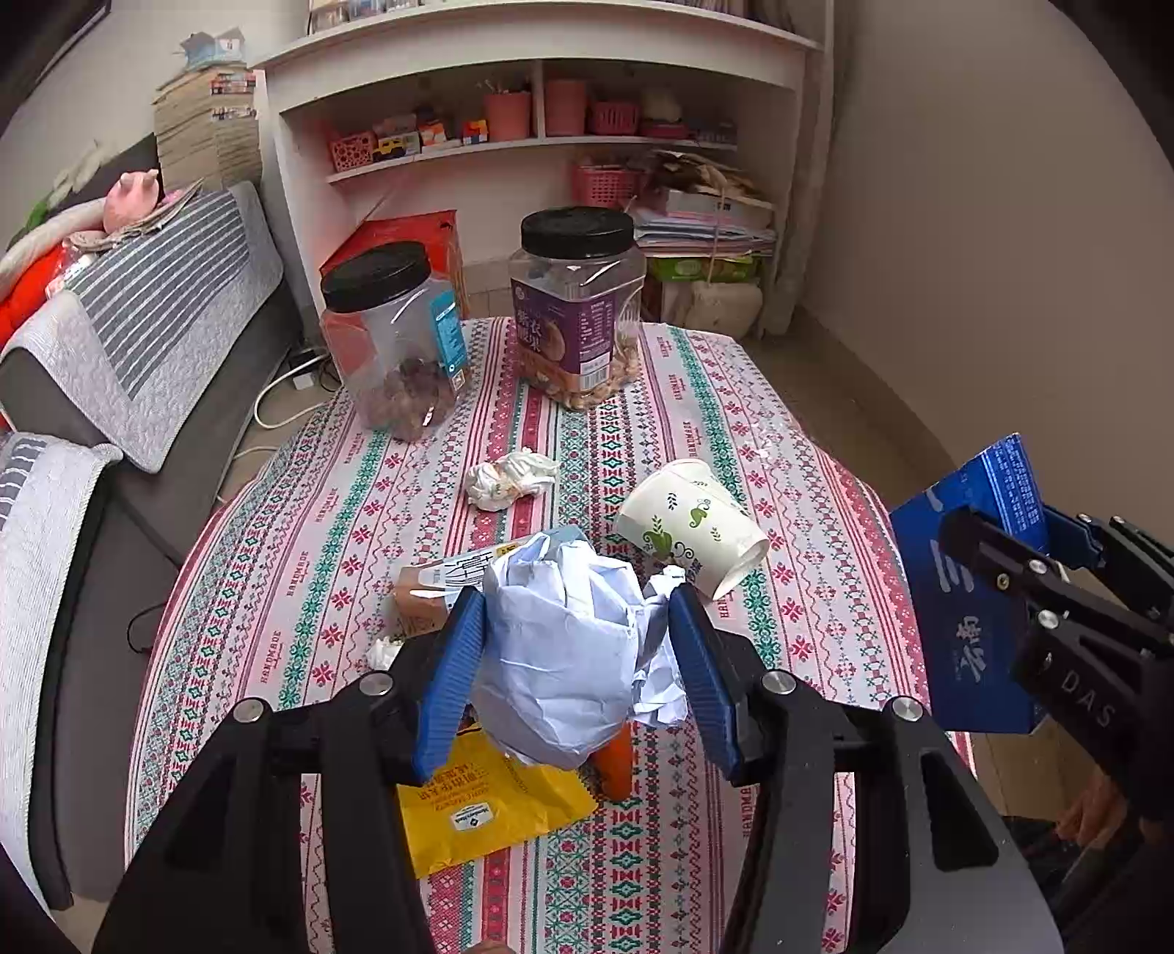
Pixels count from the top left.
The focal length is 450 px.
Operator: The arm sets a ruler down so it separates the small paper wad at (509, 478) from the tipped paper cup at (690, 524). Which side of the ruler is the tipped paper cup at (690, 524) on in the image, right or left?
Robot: Right
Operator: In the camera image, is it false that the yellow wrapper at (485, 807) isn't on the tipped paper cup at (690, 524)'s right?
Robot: No
